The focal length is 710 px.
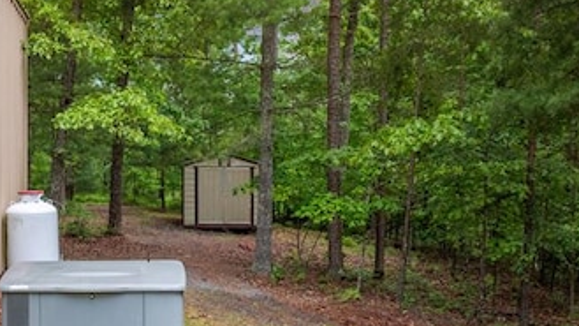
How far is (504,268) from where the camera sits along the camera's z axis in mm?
14392

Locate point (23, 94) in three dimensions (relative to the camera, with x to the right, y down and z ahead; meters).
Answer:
(-3.79, -0.98, 9.80)

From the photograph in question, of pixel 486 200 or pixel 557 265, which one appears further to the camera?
pixel 557 265

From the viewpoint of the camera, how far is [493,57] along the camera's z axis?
9989 millimetres

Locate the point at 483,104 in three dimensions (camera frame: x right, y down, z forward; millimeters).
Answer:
(2432, -723, 9362)

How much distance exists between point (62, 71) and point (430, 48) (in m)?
7.80

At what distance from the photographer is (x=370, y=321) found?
32.4ft

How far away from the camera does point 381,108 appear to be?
40.8 ft

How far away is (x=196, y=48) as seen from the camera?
12289 millimetres

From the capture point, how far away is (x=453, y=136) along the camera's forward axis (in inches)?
392

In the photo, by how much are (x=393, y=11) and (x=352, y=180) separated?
118 inches

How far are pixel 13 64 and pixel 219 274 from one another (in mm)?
5091

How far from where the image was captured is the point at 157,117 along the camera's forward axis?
11.5 meters

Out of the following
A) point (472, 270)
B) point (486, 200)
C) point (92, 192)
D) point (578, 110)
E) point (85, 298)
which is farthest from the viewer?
point (92, 192)

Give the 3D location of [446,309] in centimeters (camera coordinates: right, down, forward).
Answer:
(257, 243, 1189)

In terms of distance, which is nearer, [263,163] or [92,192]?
[263,163]

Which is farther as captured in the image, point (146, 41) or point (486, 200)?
point (146, 41)

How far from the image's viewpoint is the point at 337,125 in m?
12.2

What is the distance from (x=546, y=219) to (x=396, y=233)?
785 centimetres

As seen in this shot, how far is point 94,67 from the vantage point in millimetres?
14856

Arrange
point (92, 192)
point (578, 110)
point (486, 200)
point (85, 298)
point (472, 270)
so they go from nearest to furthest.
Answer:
point (85, 298)
point (578, 110)
point (486, 200)
point (472, 270)
point (92, 192)

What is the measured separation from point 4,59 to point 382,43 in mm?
6783

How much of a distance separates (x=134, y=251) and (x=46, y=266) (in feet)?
32.7
